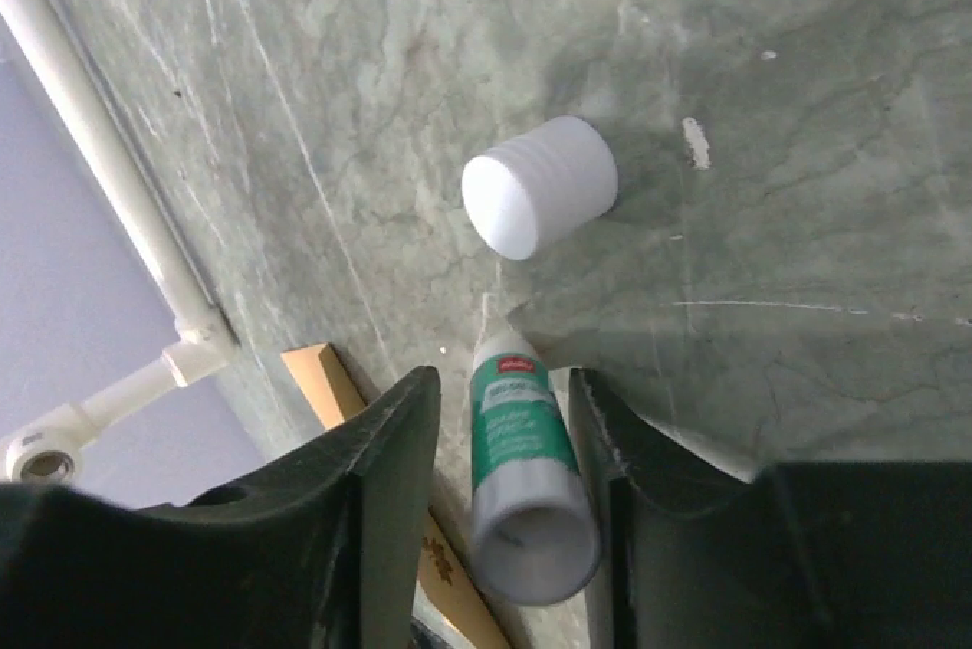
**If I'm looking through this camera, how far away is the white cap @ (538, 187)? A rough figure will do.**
The distance from the camera to the white cap @ (538, 187) is 10 cm.

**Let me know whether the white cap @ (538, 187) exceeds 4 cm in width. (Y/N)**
N.

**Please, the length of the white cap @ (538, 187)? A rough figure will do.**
Along its longest axis, the white cap @ (538, 187) measures 3 cm.

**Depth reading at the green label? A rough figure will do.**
From the lens, the green label is about 12 cm away.

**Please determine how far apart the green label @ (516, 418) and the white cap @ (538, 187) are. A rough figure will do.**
The distance separating the green label @ (516, 418) and the white cap @ (538, 187) is roughly 5 cm.

